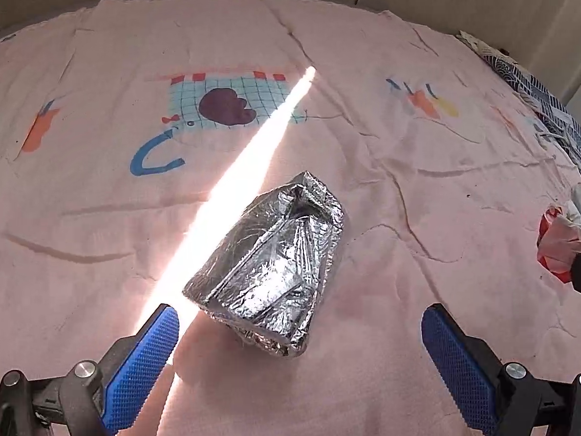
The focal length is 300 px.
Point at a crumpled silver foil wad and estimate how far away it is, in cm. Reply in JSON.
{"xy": [270, 266], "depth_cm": 11.2}
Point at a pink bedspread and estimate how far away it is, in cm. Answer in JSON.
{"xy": [55, 222], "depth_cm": 14.4}
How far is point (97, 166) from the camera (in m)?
0.175
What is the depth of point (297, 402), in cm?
12.4
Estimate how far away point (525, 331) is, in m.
0.170
